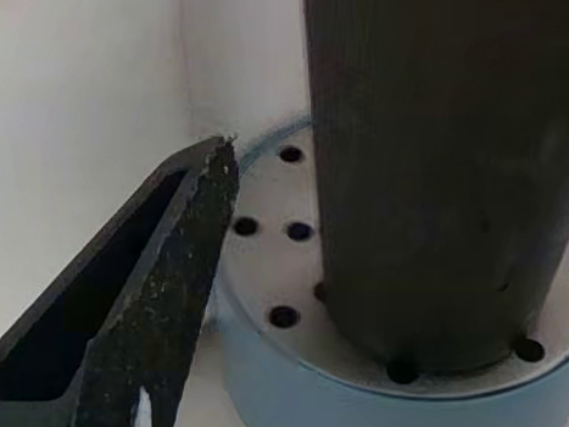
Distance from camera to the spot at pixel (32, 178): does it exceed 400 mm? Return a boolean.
false
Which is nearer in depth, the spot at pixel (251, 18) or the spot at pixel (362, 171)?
spot at pixel (362, 171)
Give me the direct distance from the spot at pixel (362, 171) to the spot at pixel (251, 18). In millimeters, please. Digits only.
66
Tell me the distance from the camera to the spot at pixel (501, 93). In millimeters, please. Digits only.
156
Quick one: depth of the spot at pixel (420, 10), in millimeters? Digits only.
149
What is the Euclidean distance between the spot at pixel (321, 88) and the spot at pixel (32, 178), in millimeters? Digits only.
75
